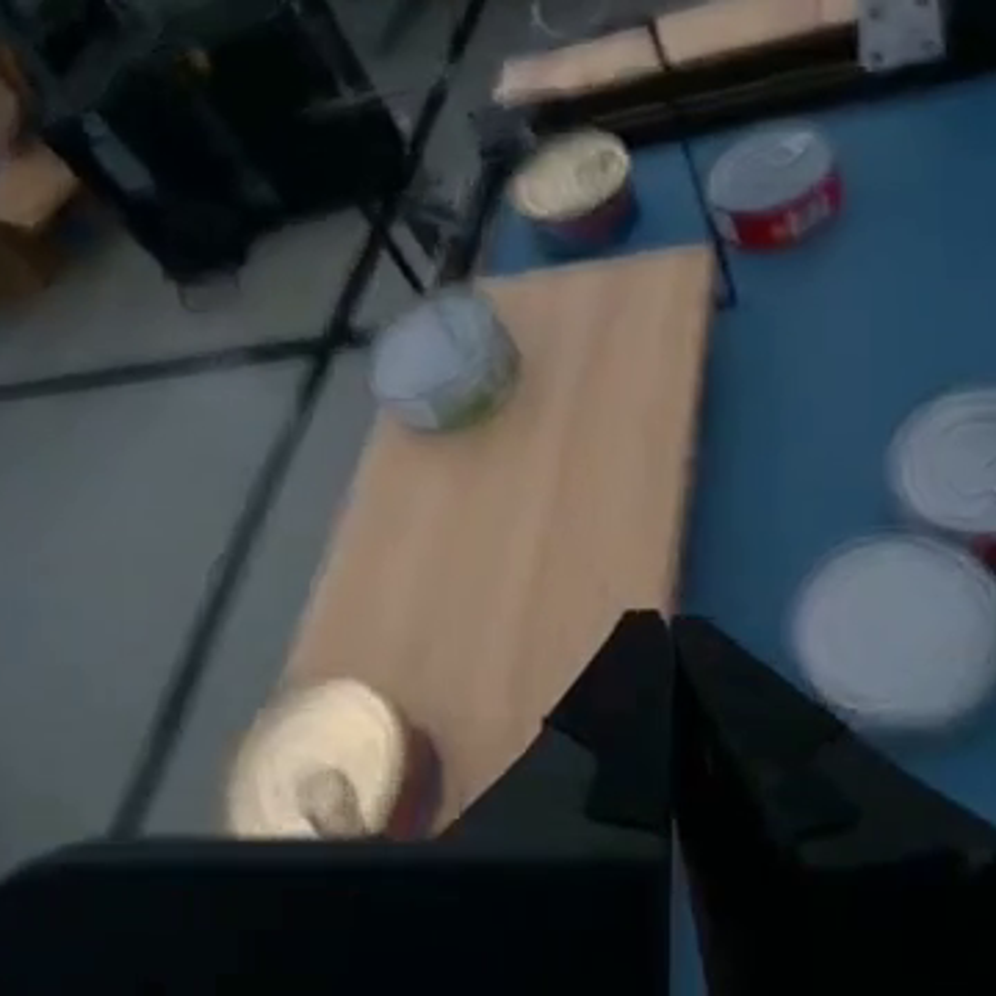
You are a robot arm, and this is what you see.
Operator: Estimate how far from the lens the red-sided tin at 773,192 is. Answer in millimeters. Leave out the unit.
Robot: 535
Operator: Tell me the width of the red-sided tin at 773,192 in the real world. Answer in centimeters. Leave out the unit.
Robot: 7.4
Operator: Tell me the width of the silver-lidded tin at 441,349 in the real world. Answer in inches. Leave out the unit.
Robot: 3.1
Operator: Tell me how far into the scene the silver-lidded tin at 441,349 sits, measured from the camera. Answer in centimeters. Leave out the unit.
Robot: 49.3
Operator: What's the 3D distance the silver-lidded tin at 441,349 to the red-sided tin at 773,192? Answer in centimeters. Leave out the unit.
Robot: 22.1
